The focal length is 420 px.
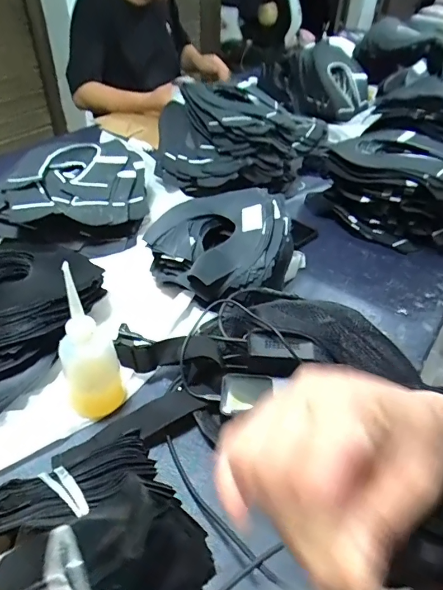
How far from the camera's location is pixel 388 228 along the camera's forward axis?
78.0 centimetres

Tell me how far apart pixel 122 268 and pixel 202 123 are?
38.5cm

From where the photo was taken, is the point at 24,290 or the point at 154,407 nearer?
the point at 154,407

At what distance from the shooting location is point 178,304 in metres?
0.634

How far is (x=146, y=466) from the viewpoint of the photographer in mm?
390

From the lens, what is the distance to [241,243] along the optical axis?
0.621m

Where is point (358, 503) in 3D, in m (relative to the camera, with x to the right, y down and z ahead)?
(0.046, 0.071, 0.143)

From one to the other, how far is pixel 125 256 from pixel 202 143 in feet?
1.047

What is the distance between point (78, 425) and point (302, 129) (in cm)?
106.3

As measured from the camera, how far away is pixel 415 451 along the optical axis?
0.159 meters

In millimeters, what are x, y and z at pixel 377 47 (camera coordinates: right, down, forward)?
(488, -772, 1313)

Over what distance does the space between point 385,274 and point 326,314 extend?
0.737 feet

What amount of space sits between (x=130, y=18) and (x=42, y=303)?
124.0 cm

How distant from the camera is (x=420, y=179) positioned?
682 mm

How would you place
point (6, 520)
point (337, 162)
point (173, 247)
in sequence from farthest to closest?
point (337, 162) → point (173, 247) → point (6, 520)

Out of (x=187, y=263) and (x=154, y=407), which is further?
(x=187, y=263)

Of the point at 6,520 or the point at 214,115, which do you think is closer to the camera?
the point at 6,520

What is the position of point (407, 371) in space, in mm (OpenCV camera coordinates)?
(230, 95, 522)

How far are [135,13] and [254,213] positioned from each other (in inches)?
44.91

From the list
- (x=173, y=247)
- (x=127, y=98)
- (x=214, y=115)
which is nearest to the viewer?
(x=173, y=247)

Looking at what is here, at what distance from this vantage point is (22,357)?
1.638 feet

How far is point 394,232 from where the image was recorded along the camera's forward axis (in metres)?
0.780

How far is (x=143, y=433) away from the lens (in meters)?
0.464
